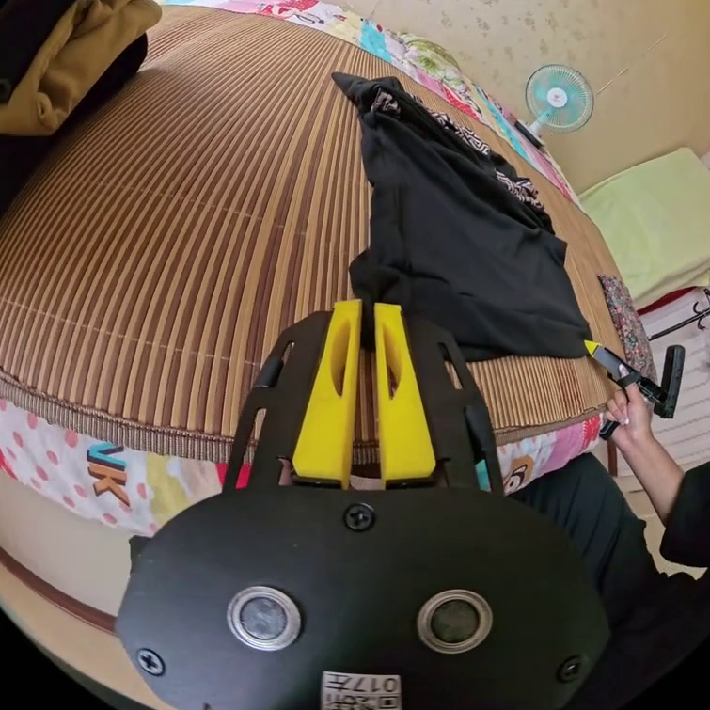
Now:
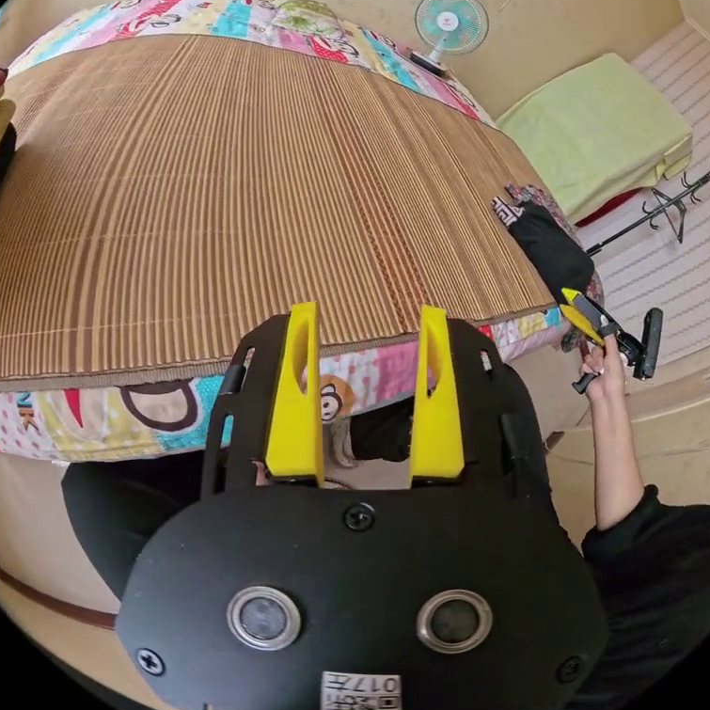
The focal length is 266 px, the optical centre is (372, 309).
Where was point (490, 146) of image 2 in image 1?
[585, 232]
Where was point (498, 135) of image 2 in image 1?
[588, 221]
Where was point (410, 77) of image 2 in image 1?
[521, 147]
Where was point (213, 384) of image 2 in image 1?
hidden
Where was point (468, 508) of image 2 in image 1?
on the gripper
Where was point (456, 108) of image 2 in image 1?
[558, 187]
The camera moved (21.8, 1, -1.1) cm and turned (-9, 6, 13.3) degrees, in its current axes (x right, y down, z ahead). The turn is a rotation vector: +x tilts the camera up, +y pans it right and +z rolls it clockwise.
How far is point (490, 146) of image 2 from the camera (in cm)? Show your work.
Same point in image 1: (585, 232)
Lens distortion: too large to triangulate
Depth ≈ 90.7 cm
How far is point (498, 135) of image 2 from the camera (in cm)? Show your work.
Same point in image 1: (588, 221)
Lens distortion: too large to triangulate
Depth ≈ 104.5 cm
